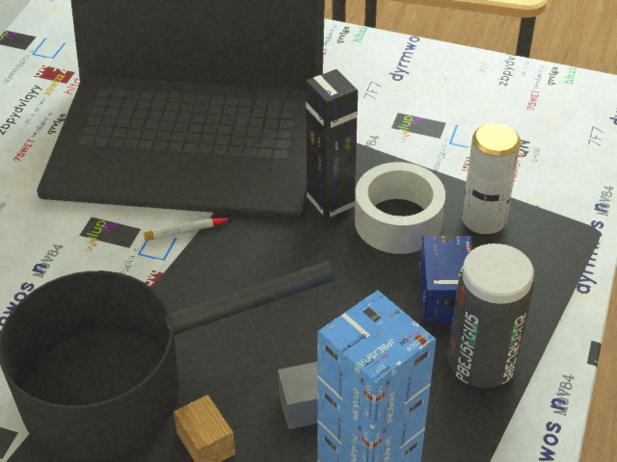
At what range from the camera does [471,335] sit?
1092 mm

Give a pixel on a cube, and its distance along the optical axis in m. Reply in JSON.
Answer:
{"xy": [299, 395], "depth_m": 1.094}

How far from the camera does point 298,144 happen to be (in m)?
1.39

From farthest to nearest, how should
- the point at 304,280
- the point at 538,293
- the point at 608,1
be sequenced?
the point at 608,1
the point at 538,293
the point at 304,280

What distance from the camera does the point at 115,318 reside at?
118.9 cm

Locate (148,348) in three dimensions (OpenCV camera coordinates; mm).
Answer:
(-171, 127, 1185)

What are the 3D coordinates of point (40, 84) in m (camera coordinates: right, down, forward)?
(-0.365, -0.200, 1.502)

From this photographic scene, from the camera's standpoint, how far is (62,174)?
1359mm

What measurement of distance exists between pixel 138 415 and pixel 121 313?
148 millimetres

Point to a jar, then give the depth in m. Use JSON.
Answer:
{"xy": [490, 315], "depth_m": 1.059}

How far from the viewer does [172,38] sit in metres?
1.43

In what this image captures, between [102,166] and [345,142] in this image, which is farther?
[102,166]

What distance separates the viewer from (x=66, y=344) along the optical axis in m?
1.19

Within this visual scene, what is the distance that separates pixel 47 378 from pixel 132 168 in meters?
0.32

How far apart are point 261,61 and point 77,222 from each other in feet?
1.06

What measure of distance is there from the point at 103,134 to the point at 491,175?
0.50m

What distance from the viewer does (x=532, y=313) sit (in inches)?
48.02

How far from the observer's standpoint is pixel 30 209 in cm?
133.9

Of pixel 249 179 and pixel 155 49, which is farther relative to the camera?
pixel 155 49
